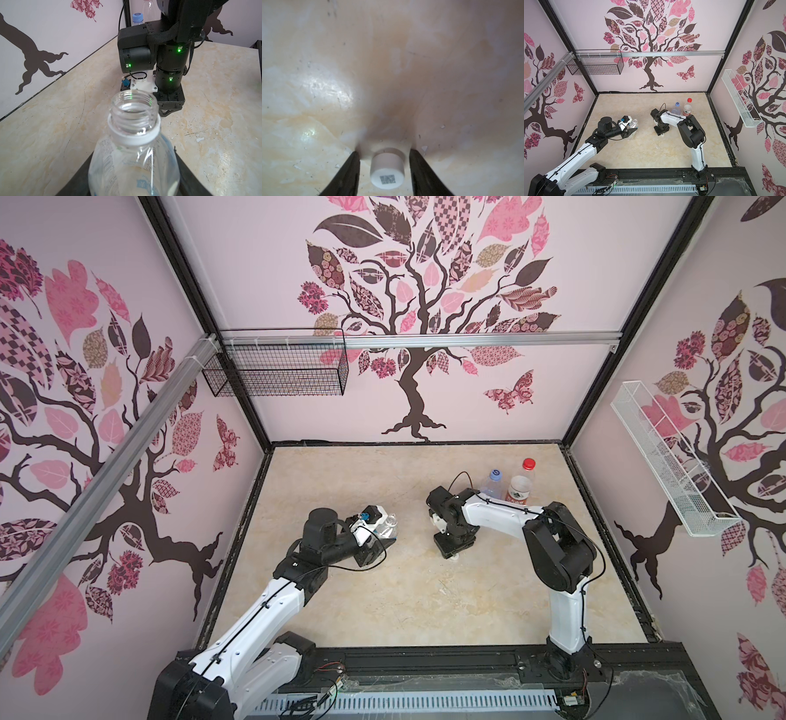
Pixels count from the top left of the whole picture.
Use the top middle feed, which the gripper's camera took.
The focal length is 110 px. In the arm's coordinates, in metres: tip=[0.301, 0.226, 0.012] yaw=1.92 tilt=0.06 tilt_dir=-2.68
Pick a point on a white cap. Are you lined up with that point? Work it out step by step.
White cap: at (387, 169)
Where the gripper would land: (385, 157)
Error right in the image ≈ 0.002 m
Error up in the image ≈ 0.002 m
Image right, in the arm's axes = (cos(yaw), sin(yaw)) = (cos(1.92), sin(1.92)) = (-0.342, 0.940)
Image up, in the arm's axes = (-sin(yaw), cos(yaw)) = (-0.940, -0.342)
Move = error right · image right + error up · image up = 0.002 · (-0.342, 0.940) + 0.002 · (-0.940, -0.342) = (-0.003, 0.001) m
Target = tip + move = (0.301, 0.226) + (-0.003, 0.001) = (0.298, 0.227) m
Distance to move = √((-0.003)² + 0.001²) = 0.003 m
Lined up (within 0.02 m)? 0.003 < 0.02, so yes
